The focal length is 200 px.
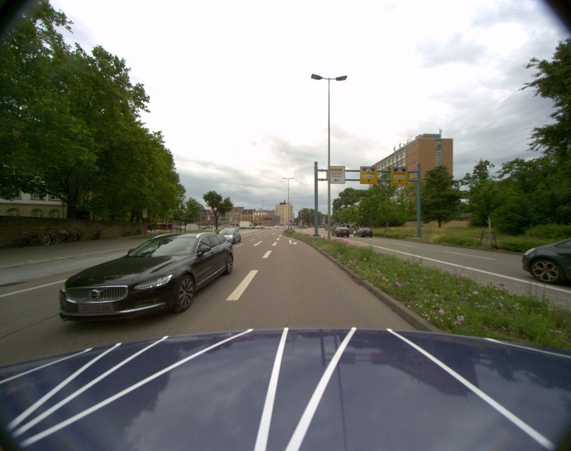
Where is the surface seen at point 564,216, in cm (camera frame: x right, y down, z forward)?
(2466, -100, 1782)

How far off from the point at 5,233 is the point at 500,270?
27.2 m

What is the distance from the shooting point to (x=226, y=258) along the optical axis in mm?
6298

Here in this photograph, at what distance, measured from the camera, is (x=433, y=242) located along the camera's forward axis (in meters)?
17.6

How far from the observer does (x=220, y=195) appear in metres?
55.2

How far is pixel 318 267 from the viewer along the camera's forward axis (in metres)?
7.87

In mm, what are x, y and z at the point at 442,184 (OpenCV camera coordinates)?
(26375, -7245, 33829)

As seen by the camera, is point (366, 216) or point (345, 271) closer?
point (345, 271)

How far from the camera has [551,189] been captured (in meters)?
19.9

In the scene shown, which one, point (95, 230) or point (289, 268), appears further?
point (95, 230)

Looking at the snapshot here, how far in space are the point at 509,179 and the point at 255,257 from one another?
113ft

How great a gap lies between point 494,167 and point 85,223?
5443 centimetres

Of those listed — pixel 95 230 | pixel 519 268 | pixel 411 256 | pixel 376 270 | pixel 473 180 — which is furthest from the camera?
pixel 473 180

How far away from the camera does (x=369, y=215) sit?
53.0 metres

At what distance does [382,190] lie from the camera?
50.3 meters

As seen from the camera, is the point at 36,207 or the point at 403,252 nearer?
the point at 403,252

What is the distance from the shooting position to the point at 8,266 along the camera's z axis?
28.5 ft

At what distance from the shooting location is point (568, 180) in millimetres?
20884

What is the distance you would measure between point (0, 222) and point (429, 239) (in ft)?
106

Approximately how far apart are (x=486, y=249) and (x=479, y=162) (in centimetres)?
2766

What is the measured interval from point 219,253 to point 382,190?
172ft

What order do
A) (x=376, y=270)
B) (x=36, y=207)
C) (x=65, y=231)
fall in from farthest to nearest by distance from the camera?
(x=36, y=207) → (x=65, y=231) → (x=376, y=270)

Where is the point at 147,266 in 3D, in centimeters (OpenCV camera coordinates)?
(-282, 79, 407)
